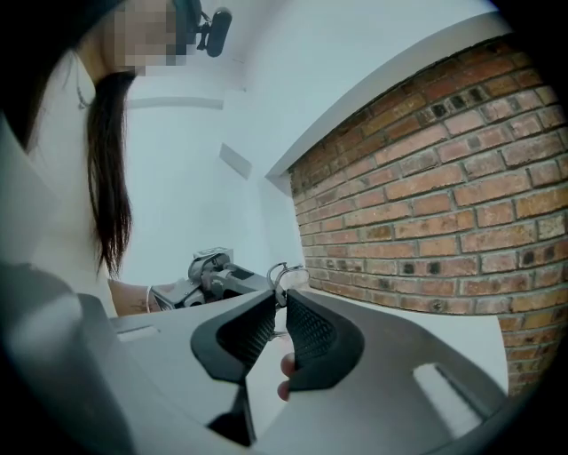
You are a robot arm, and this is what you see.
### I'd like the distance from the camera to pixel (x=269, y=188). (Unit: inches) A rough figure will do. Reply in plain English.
Close to 30 in.

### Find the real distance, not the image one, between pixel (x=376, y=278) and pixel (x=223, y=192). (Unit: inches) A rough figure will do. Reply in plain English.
It's about 31 in.

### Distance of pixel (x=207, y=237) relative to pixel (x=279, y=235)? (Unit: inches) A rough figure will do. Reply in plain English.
Around 15 in.

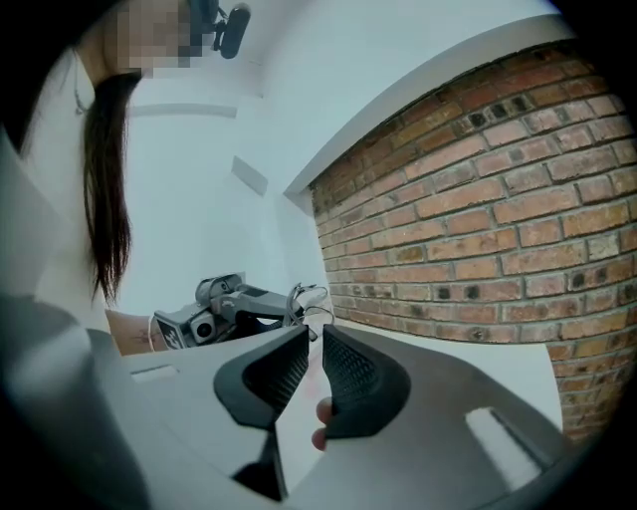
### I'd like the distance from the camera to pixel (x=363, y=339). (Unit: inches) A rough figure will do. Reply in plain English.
Close to 3 in.

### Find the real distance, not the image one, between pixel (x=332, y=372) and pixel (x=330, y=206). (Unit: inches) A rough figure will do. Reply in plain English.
It's about 26 in.

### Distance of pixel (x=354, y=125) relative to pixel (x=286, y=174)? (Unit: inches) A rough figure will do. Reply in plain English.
Around 15 in.

